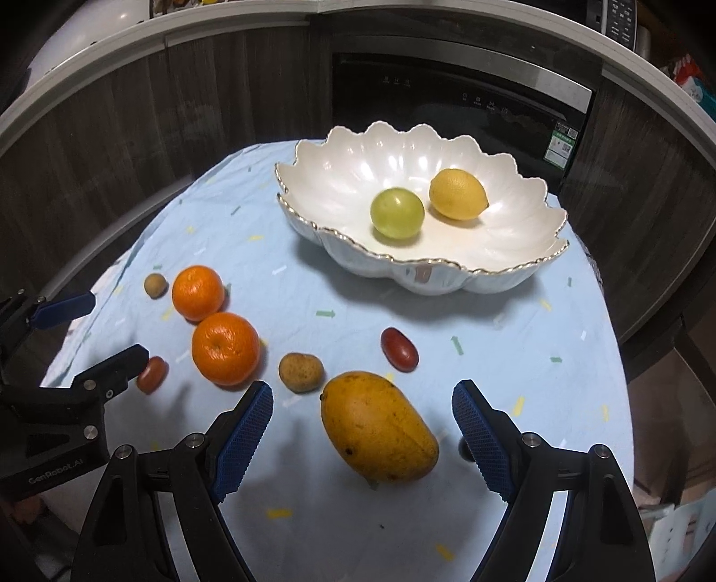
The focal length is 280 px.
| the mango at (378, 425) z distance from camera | 5.1 in |
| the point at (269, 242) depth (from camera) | 10.0 in |
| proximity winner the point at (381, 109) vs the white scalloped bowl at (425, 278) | the white scalloped bowl at (425, 278) |
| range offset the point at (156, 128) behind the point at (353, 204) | 1.9 in |
